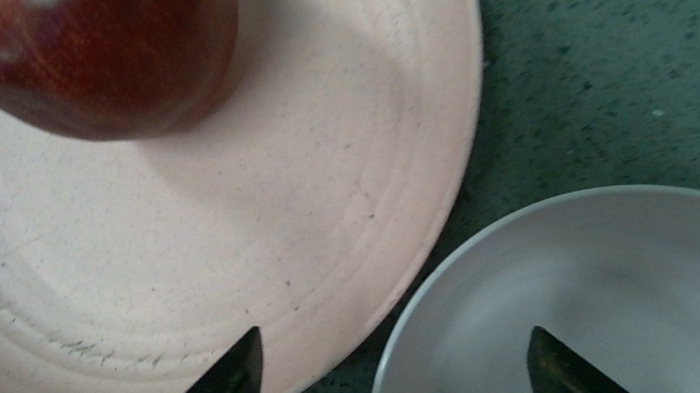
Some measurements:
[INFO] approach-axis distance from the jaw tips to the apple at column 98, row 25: 4.3 centimeters
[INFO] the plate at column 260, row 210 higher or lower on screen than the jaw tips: higher
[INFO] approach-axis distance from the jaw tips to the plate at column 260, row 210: 7.4 centimeters
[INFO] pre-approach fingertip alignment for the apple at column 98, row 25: 6.4 centimeters to the left, 5.4 centimeters up
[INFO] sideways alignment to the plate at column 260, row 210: 3.8 centimeters to the left
